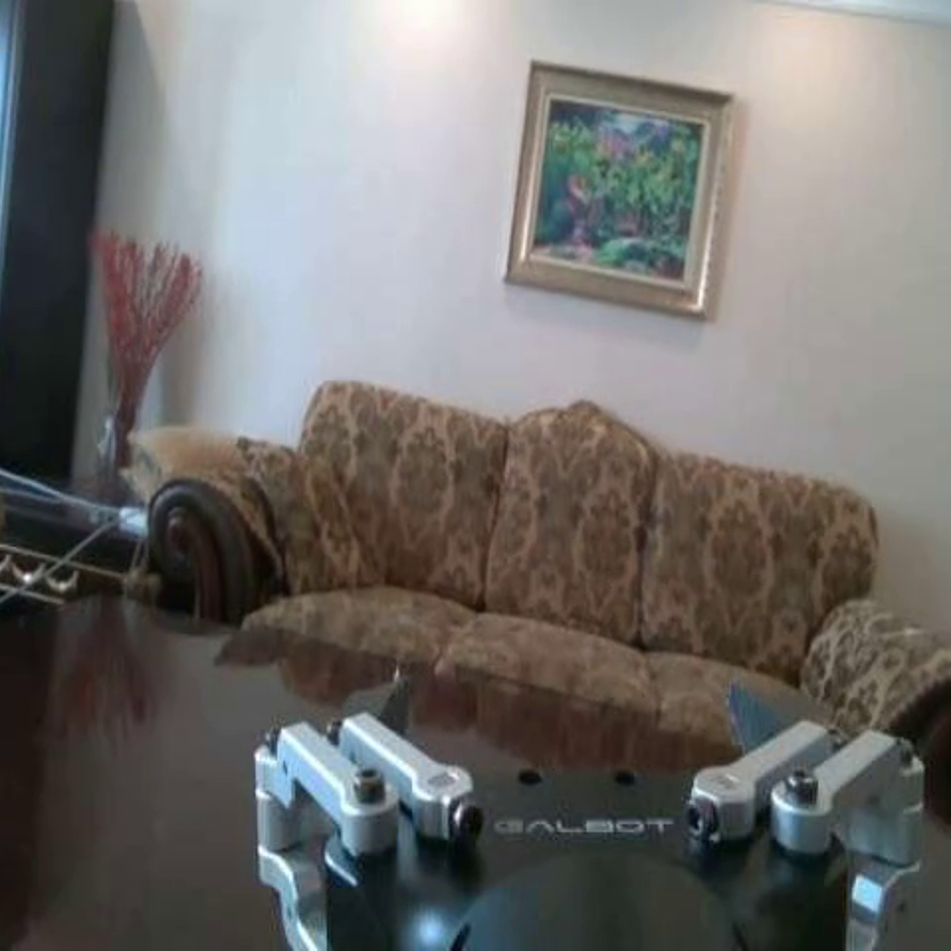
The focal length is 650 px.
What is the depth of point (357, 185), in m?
2.645
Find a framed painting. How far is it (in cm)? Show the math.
Location: (623, 169)
Opposite edges: (520, 178), (719, 202)
Apparent size = sqrt((719 - 520)**2 + (202 - 178)**2) = 200 px
Actual size ~ 77.5 cm
Depth = focal length * actual size / apparent size = 650 * 77.5 / 200 = 251.9 cm
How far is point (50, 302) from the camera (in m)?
2.572
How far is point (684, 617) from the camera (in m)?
2.130
